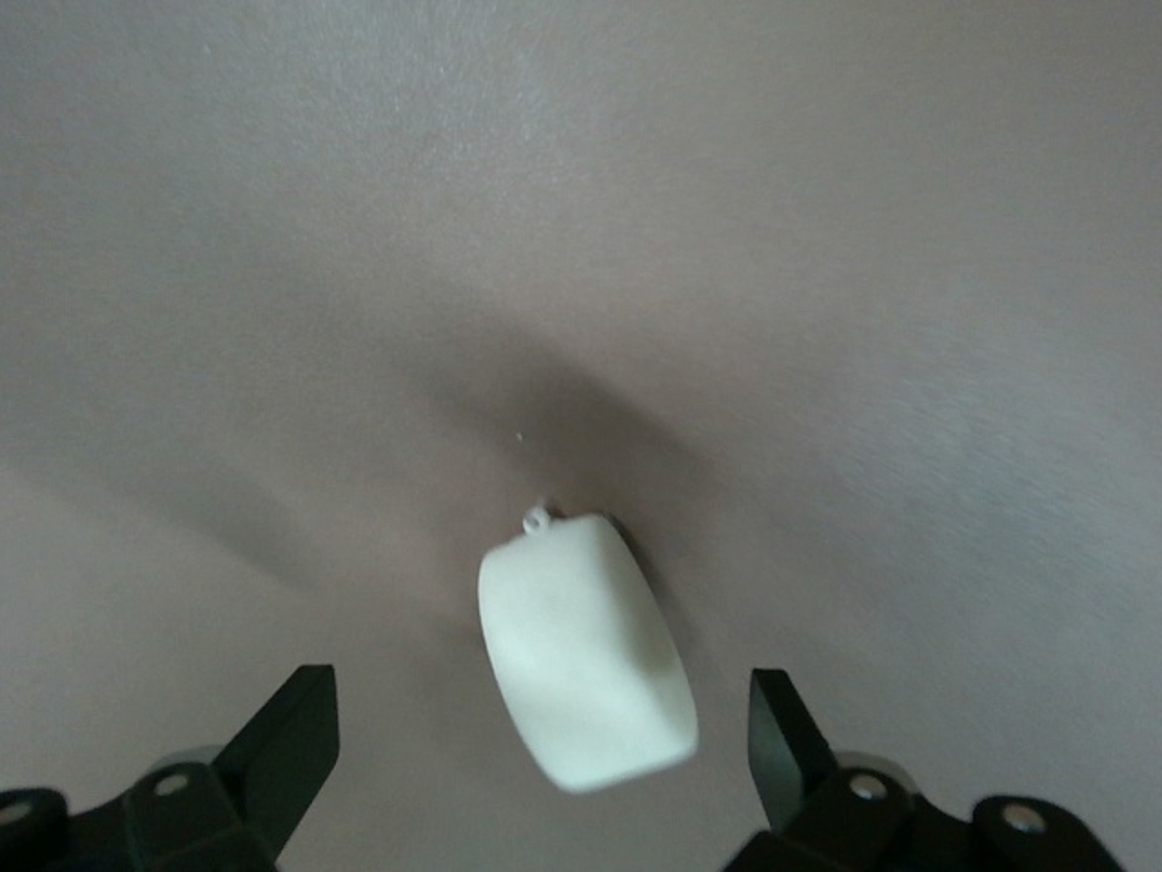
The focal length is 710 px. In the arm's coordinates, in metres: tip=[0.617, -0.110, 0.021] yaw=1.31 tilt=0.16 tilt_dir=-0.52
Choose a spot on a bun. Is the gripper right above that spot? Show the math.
Bun: pixel (585, 653)
Going straight down, the gripper lands at: (542, 710)
Offset right in the image ≈ 0.010 m
Offset up in the image ≈ 0.016 m
Image right, in the arm's axes = (cos(yaw), sin(yaw)) = (cos(1.31), sin(1.31)) = (0.258, 0.966)
Image up, in the arm's axes = (-sin(yaw), cos(yaw)) = (-0.966, 0.258)
Move = offset right × image right + offset up × image up = 0.010 × (0.258, 0.966) + 0.016 × (-0.966, 0.258) = (-0.013, 0.014) m
New position = tip + move = (0.617, -0.110) + (-0.013, 0.014) = (0.604, -0.096) m
Length of the move = √((-0.013)² + 0.014²) = 0.019 m
Lined up (within 0.02 m)? 0.019 < 0.02, so yes
